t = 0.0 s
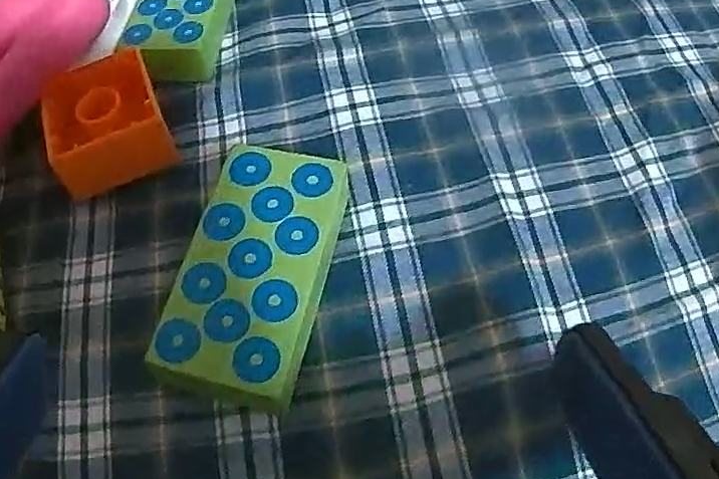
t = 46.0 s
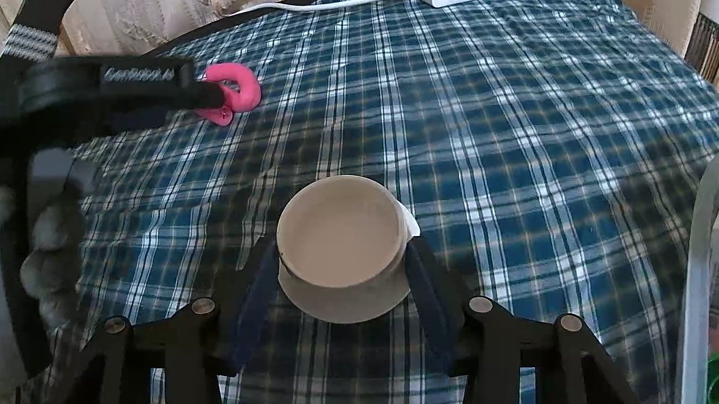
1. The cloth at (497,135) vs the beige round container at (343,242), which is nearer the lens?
The beige round container.
